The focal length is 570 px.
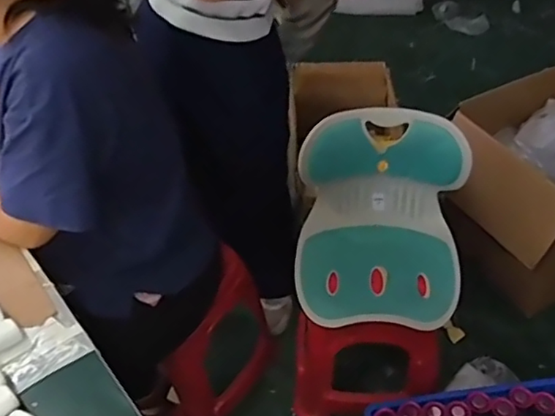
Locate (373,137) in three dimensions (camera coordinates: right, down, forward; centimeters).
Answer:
(18.8, -13.7, 110.7)

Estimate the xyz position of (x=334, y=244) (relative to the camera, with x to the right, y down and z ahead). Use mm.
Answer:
(128, 81, 1257)

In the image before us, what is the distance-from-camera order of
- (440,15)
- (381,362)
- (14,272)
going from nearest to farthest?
(14,272) < (381,362) < (440,15)

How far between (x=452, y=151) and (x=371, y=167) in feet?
0.592

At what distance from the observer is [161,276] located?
1.053 metres

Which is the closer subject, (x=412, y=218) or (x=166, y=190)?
(x=166, y=190)

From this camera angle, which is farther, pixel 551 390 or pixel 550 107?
pixel 550 107

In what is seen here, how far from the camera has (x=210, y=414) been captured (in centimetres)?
136.1

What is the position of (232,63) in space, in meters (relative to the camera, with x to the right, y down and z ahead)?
(-0.082, -0.280, 1.149)

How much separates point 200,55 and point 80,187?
0.394 m

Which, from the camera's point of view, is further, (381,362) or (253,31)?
(381,362)

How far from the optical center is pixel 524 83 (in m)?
1.635

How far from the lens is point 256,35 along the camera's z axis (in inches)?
42.82

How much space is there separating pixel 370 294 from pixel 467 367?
469 mm

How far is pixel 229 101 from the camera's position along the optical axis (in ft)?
4.025

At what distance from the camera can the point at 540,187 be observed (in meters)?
1.303

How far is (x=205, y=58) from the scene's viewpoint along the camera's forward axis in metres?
1.134

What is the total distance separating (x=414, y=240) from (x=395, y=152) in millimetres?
239

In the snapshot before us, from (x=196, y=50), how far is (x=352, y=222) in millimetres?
500

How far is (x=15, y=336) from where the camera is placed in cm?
82.6

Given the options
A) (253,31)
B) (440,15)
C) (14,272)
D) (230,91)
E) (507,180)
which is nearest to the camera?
(14,272)

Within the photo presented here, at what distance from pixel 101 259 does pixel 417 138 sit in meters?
0.613

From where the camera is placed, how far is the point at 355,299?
1.175 m
